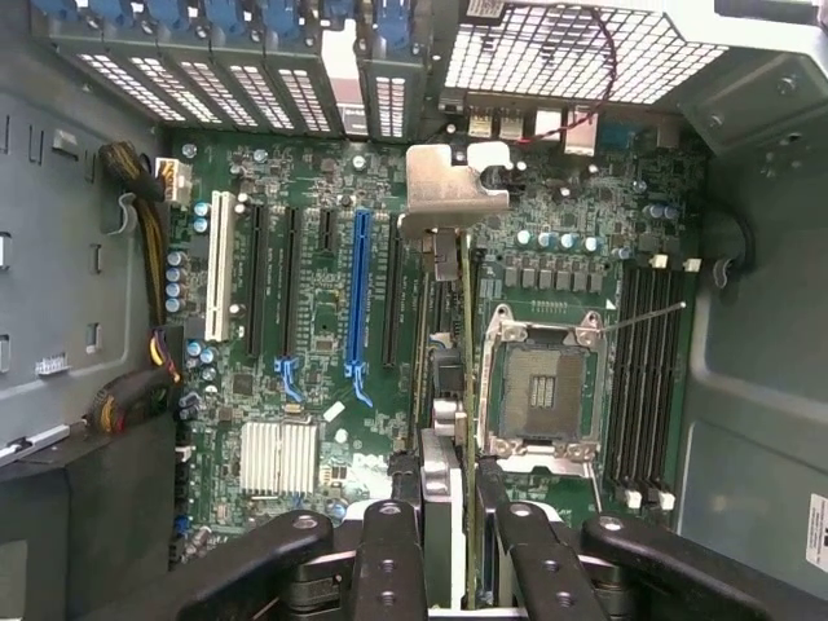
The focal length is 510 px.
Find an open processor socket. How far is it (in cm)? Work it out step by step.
Pixel: (536, 387)
Opposite edges: (535, 468), (545, 324)
Span in pixels = sqrt((545 - 535)^2 + (468 - 324)^2) = 144 px
True span ≈ 8.7 cm
Distance from the camera = focal length * true span / span in pixels = 510 * 8.7 / 144 = 30.8 cm
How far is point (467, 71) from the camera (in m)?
0.25
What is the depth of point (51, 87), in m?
0.20
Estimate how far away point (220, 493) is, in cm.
30.8
